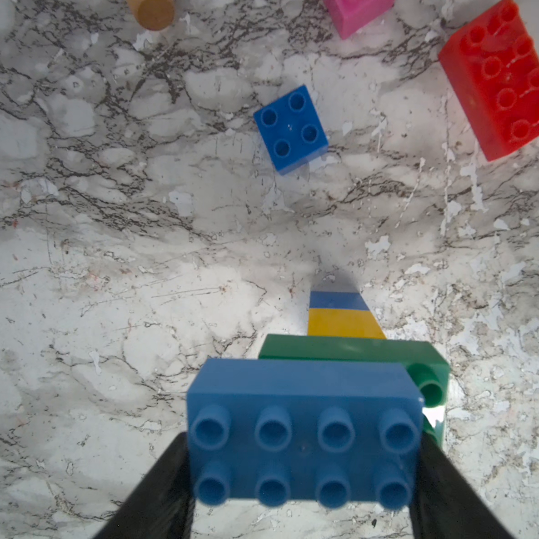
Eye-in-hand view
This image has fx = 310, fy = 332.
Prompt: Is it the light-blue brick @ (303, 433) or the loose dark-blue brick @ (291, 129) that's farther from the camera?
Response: My answer is the loose dark-blue brick.

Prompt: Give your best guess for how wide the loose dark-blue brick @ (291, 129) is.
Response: Around 31 mm, I'd say.

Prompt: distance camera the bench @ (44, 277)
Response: 207 mm or so.

